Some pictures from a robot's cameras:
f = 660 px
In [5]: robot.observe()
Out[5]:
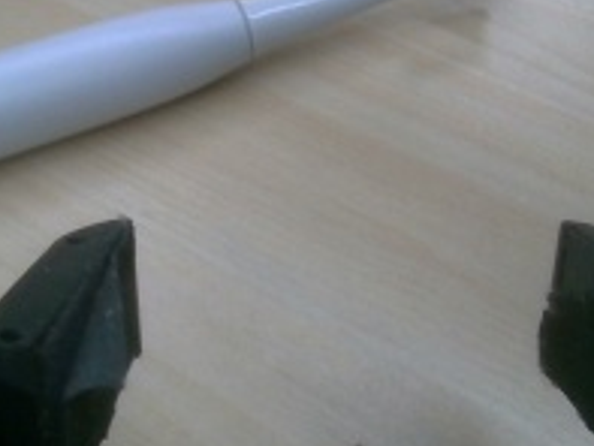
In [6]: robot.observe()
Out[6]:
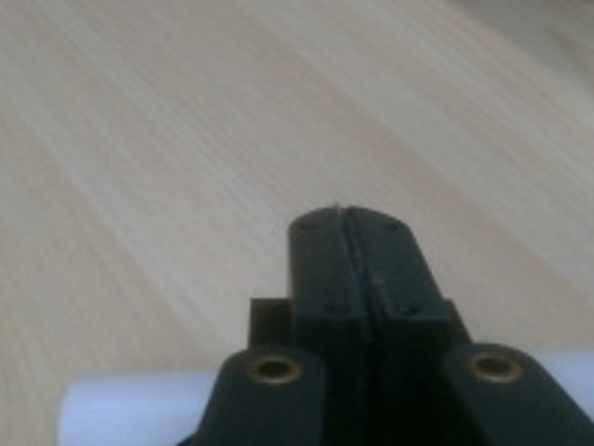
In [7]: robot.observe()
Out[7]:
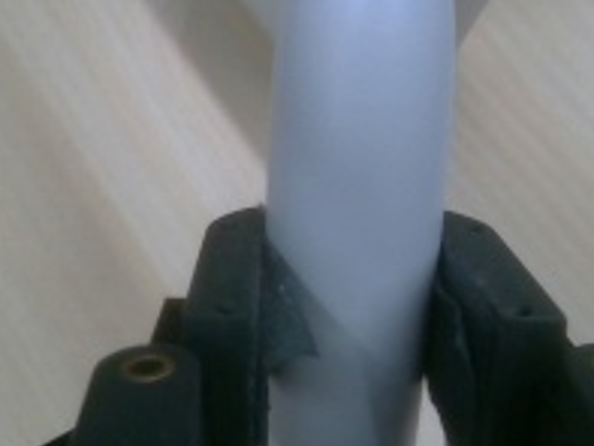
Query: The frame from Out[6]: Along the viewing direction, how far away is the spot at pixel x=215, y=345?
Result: 15.8cm
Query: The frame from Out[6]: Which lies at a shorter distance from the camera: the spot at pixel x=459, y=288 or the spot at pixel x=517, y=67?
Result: The spot at pixel x=459, y=288
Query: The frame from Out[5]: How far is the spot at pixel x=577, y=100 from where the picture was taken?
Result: 18.0cm
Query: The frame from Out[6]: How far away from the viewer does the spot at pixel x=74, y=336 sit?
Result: 15.9cm
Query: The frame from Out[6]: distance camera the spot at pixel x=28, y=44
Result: 21.3cm
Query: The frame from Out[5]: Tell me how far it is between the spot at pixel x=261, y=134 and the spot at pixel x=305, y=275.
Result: 4.4cm
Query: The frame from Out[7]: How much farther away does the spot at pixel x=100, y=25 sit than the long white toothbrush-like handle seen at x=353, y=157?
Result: 18.1cm
